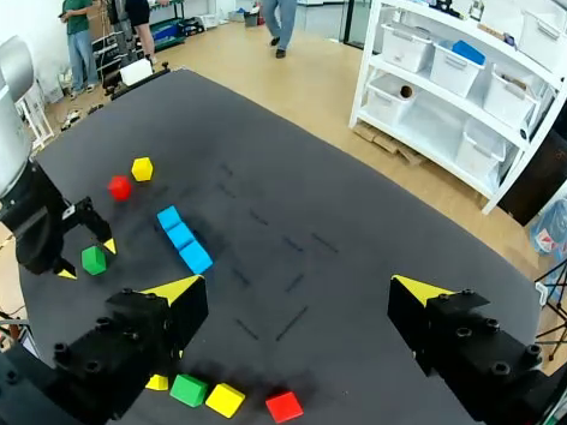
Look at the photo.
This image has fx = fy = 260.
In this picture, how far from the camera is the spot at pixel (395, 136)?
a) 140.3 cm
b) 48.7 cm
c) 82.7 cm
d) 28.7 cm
a) 140.3 cm
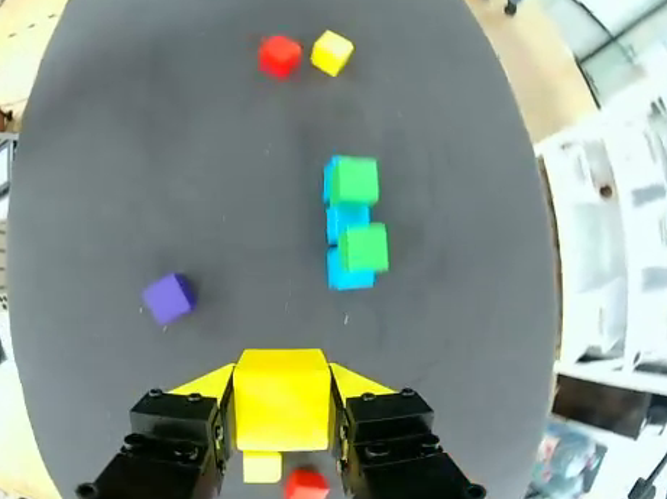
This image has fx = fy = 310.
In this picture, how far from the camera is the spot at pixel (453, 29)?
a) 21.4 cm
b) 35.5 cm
b) 35.5 cm
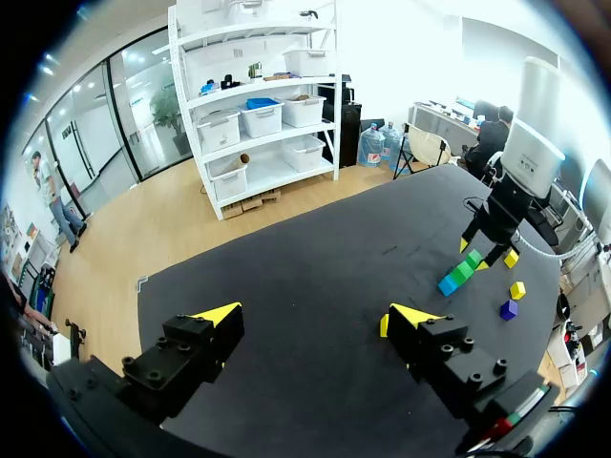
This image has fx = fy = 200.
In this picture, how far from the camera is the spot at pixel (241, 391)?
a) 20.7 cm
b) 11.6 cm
a) 20.7 cm
